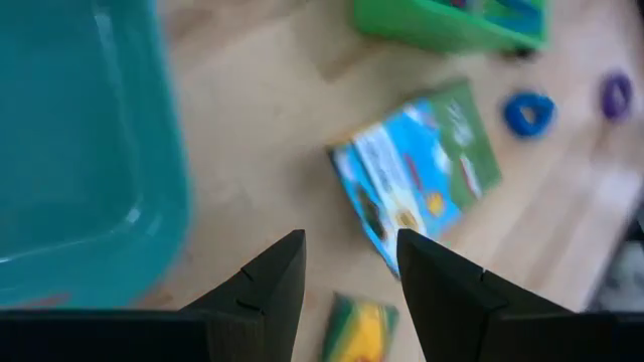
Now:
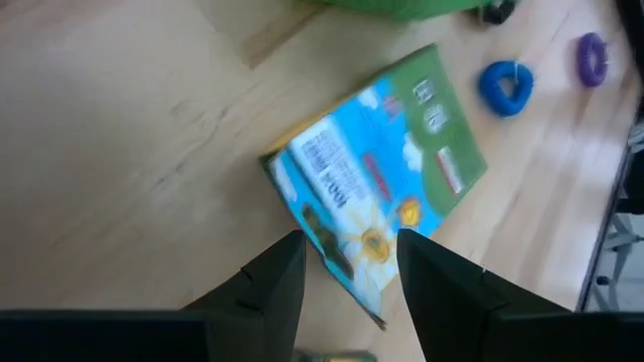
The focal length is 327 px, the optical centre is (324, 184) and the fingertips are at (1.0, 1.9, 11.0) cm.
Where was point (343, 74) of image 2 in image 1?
[394, 93]
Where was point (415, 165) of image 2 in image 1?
[443, 168]
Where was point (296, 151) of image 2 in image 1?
[357, 145]
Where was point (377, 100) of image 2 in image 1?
[419, 115]
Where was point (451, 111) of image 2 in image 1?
[475, 130]
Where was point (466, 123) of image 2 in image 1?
[488, 141]
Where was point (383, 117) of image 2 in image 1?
[422, 128]
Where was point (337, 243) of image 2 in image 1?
[378, 215]
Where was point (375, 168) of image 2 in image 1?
[412, 166]
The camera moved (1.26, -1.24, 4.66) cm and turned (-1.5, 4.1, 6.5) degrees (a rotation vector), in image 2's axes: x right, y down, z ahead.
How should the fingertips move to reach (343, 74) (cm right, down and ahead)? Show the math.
Same point in image 1: (394, 93)
Lens distortion: small
With the camera's turn undone = (394, 93) rotated by (1.5, -4.1, -6.5) degrees = (359, 79)
Disparity in x = 359 - 343 = 16 px
Pixels from centre = 359 - 324 = 35 px
Depth = (focal length * move right - pixels from centre * move ahead) / disparity = (327 * 1.26 - 35 * 4.66) / 16 = (412.02 - 163.1) / 16 = 248.92 / 16 = 15.6 cm
Right of the camera = (x - centre x) * depth / focal length = (343 - 324) * 15.6 / 327 = 0.9 cm
Down from the camera = (y - centre y) * depth / focal length = (74 - 184) * 15.6 / 327 = -5.2 cm
Offset = (right, down, depth) - fingertips = (0.9, -5.2, 15.6) - (1.0, 1.9, 11.0) = (-0.1, -7.1, 4.6) cm
Between the fingers? no
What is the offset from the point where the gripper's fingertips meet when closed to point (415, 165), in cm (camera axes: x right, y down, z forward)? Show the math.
Same point in image 1: (443, 168)
Lens distortion: small
With the camera's turn undone = (443, 168) rotated by (1.5, -4.1, -6.5) degrees = (414, 148)
Disparity in y = 148 - 165 = -17 px
Pixels from centre = 148 - 184 = -36 px
Depth = (focal length * move down - pixels from centre * move ahead) / disparity = (327 * (-1.24) - (-36) * 4.66) / (-17) = (-405.48 - (-167.76)) / (-17) = -237.72 / (-17) = 14.0 cm
Right of the camera = (x - centre x) * depth / focal length = (415 - 324) * 14.0 / 327 = 3.9 cm
Down from the camera = (y - centre y) * depth / focal length = (165 - 184) * 14.0 / 327 = -0.8 cm
Offset = (right, down, depth) - fingertips = (3.9, -0.8, 14.0) - (1.0, 1.9, 11.0) = (2.9, -2.7, 3.0) cm
Between the fingers? no
